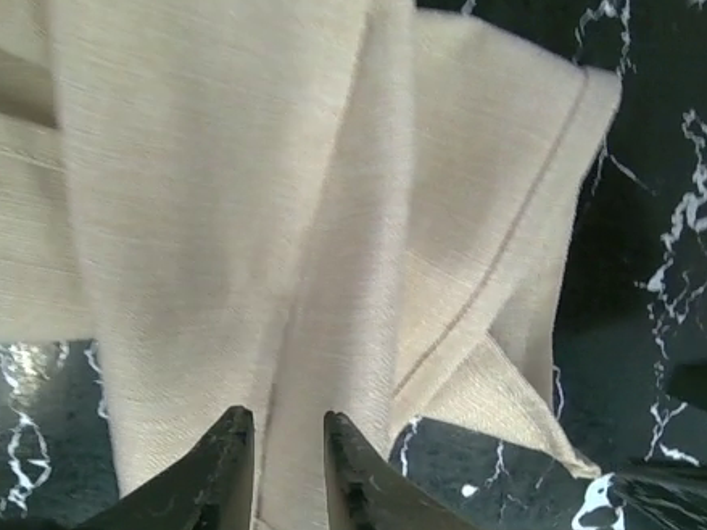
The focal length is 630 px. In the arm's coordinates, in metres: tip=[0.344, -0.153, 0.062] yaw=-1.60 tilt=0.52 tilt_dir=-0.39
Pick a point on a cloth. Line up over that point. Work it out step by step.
Cloth: pixel (256, 176)
Where the gripper would land: (278, 389)
Gap right in the image ≈ -0.006 m
Gap up in the image ≈ 0.056 m
Image right, in the arm's axes = (cos(yaw), sin(yaw)) = (cos(-1.60), sin(-1.60)) = (-0.029, -1.000)
Image up, in the arm's axes = (-sin(yaw), cos(yaw)) = (1.000, -0.029)
Move = gap right × image right + gap up × image up = -0.006 × (-0.029, -1.000) + 0.056 × (1.000, -0.029) = (0.056, 0.004) m
Goal = tip + move = (0.344, -0.153) + (0.056, 0.004) = (0.400, -0.149) m
Distance to move = √(0.056² + 0.004²) = 0.056 m
Lined up already (within 0.02 m)? 0.056 ≥ 0.02, so no
